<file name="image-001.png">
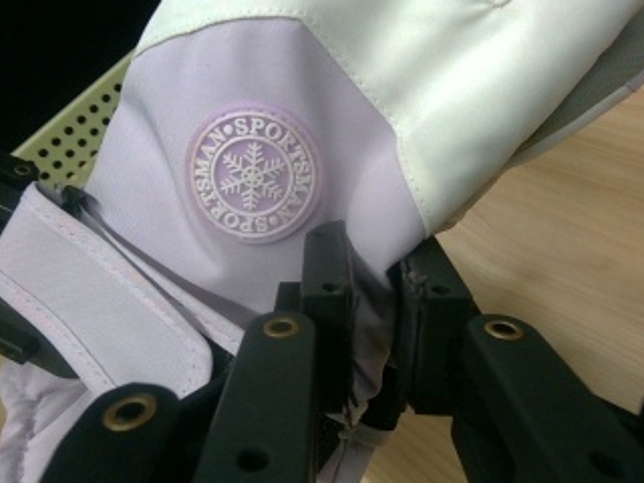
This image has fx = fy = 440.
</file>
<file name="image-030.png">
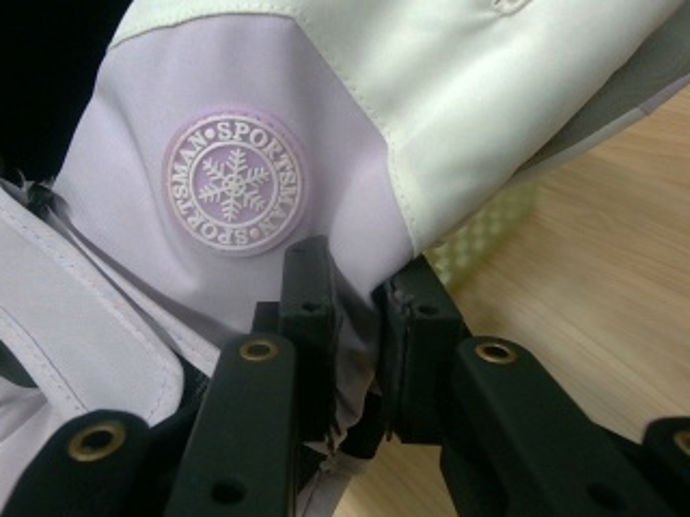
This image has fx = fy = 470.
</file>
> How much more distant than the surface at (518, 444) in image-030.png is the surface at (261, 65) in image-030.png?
approximately 0.028 m
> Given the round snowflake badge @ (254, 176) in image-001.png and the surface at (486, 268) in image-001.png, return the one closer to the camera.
the round snowflake badge @ (254, 176) in image-001.png
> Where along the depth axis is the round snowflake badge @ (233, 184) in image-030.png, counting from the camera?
approximately 0.087 m
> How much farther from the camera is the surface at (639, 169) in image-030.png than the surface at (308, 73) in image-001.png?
0.227 m
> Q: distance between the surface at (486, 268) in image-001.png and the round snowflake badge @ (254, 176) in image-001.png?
approximately 0.206 m
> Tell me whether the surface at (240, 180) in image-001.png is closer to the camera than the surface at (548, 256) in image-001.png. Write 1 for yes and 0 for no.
1
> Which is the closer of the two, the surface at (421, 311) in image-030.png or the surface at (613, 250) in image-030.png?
the surface at (421, 311) in image-030.png
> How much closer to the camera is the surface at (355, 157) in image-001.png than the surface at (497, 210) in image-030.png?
0.199 m
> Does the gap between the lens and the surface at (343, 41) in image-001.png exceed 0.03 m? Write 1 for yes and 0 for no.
1
